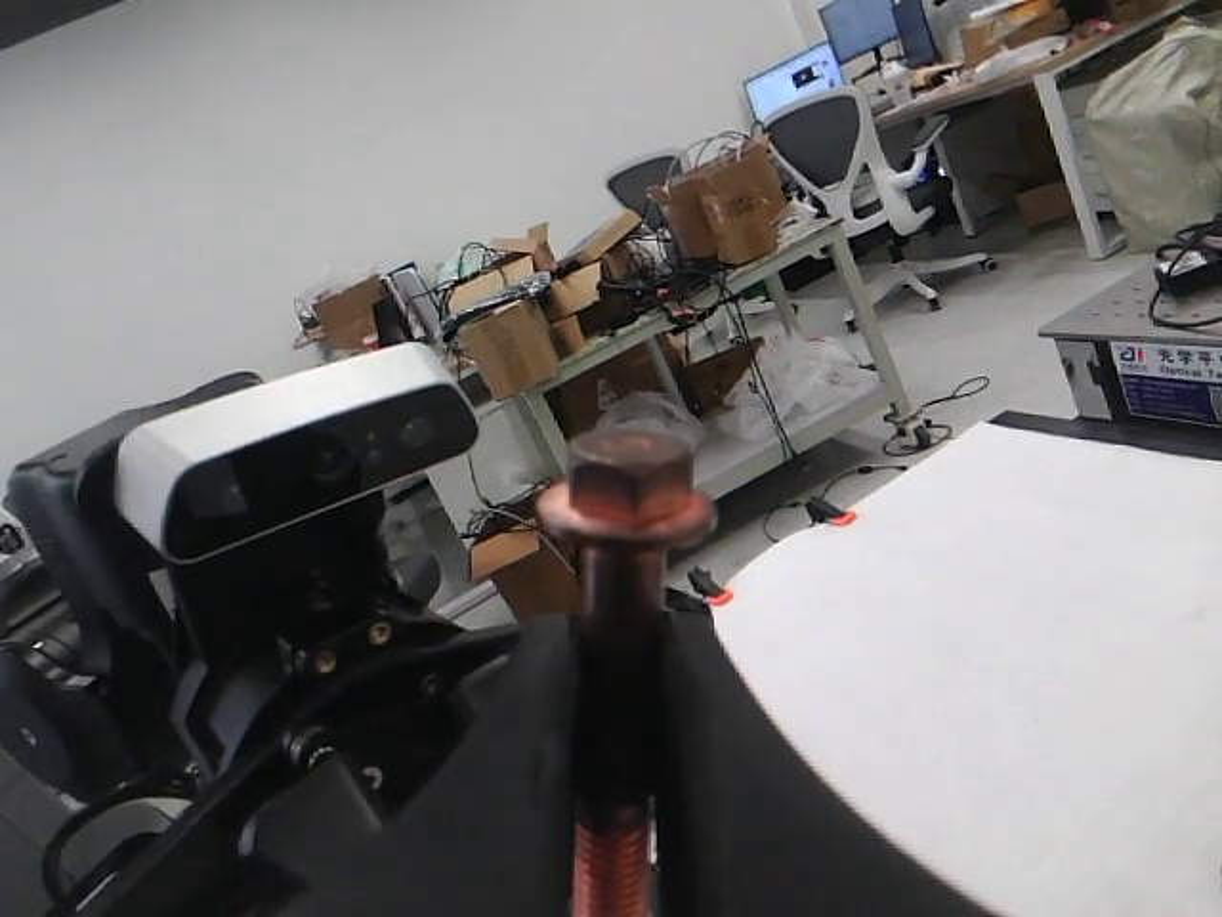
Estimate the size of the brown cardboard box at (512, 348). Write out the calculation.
Physical size ~ 19.6 cm
Edges: (494, 312), (531, 386)
Size in the image = sqrt((531 - 494)**2 + (386 - 312)**2) = 83 px
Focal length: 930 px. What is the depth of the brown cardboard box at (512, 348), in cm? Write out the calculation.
Distance from the camera = focal length * physical size / size in the image = 930 * 19.6 / 83 = 219.6 cm
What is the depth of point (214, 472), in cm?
18.4
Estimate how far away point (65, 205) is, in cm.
328.2
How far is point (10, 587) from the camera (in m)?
0.296
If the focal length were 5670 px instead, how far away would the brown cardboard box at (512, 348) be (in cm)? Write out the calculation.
Distance from the camera = focal length * physical size / size in the image = 5670 * 19.6 / 83 = 1338.9 cm
